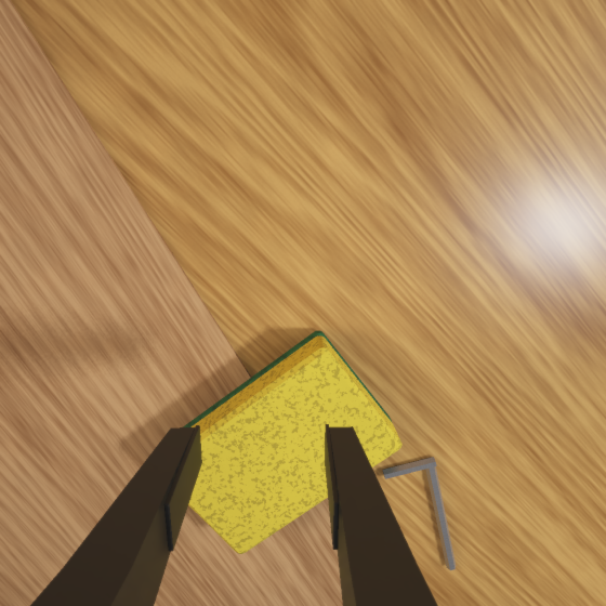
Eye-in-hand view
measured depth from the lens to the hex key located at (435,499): 9.3 inches.
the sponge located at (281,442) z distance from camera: 7.7 inches.
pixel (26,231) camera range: 7.6 inches.
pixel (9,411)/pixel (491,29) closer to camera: Pixel (491,29).
